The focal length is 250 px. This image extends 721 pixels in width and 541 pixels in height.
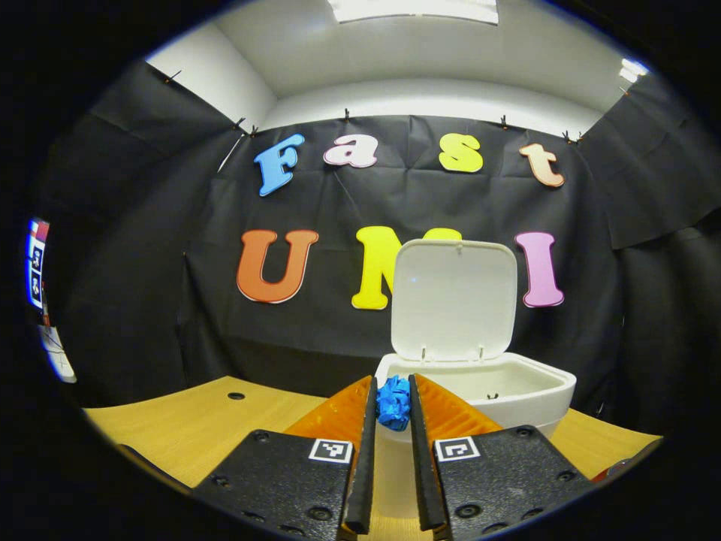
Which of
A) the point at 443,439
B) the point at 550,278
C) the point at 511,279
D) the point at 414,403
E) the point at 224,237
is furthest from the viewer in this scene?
the point at 224,237

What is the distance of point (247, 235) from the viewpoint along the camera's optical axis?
2.716 feet

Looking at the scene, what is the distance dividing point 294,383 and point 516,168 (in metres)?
1.265

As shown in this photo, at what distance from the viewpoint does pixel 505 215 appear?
2.512 feet

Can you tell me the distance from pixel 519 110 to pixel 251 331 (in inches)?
71.38

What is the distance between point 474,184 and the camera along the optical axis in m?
0.826

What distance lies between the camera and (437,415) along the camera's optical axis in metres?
0.086

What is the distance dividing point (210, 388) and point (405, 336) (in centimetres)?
65.0

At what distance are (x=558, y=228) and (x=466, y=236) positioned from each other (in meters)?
0.376

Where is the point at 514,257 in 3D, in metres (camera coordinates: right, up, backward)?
(0.225, 0.024, -0.302)

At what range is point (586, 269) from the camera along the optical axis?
561 millimetres

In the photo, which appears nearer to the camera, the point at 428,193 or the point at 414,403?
the point at 414,403

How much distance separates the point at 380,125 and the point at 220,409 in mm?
1324

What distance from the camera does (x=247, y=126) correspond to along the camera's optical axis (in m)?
0.970

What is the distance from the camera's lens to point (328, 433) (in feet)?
0.248

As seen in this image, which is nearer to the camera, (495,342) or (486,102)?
(495,342)

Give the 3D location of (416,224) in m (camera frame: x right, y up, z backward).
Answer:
(0.189, 0.182, -0.794)

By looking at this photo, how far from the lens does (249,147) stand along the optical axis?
3.101 ft

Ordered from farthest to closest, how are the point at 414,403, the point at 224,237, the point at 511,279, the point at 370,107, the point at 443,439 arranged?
the point at 370,107
the point at 224,237
the point at 511,279
the point at 414,403
the point at 443,439

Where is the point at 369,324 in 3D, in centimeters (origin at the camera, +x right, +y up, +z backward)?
(2.6, -18.2, -70.2)

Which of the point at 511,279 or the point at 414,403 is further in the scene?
the point at 511,279

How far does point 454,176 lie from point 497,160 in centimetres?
25.5

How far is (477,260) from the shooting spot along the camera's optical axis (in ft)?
1.019
